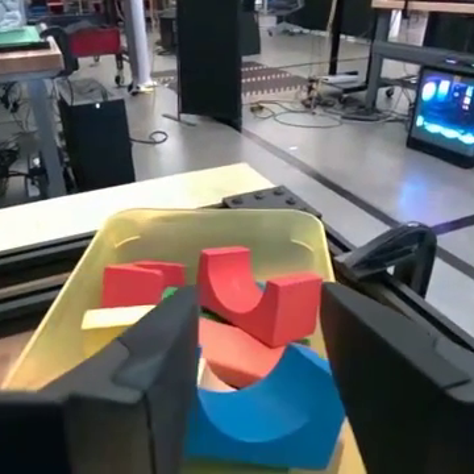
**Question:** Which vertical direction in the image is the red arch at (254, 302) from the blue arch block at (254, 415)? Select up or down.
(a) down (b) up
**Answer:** (b)

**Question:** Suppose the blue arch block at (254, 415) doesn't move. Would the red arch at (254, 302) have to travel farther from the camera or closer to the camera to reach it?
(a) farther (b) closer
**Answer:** (b)

